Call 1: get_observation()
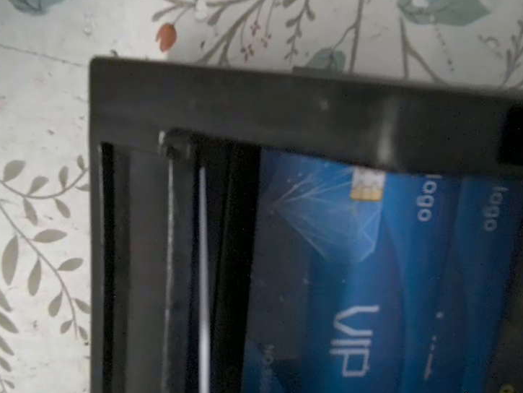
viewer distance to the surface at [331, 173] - 4.7 inches
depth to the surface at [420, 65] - 5.5 inches
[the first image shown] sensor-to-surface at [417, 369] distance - 5.5 inches
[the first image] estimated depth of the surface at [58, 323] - 5.3 inches
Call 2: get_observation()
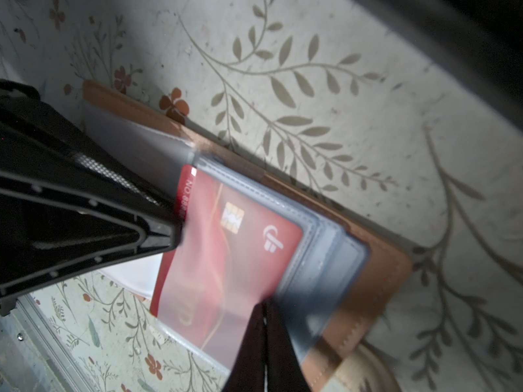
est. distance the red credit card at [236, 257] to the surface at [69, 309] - 8.2 inches
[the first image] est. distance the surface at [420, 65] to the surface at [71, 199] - 4.0 inches
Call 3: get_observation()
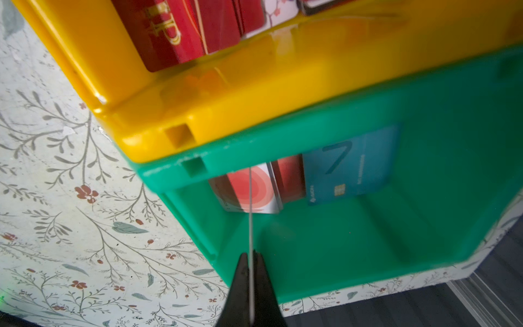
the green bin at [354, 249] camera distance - 4.9 inches
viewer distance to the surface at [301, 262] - 5.0 inches
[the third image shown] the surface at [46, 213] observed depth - 6.5 inches
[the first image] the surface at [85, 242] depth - 5.1 inches
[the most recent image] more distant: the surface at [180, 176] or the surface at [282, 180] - the surface at [282, 180]
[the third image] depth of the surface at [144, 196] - 6.5 inches
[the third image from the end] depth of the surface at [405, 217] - 5.0 inches
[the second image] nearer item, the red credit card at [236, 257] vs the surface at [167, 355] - the red credit card at [236, 257]
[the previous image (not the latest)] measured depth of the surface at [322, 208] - 3.2 inches
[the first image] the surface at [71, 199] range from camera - 5.0 inches
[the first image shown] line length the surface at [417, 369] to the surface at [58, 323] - 4.0 inches
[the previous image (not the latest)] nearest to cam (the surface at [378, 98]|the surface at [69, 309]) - the surface at [378, 98]
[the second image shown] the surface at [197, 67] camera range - 3.6 inches
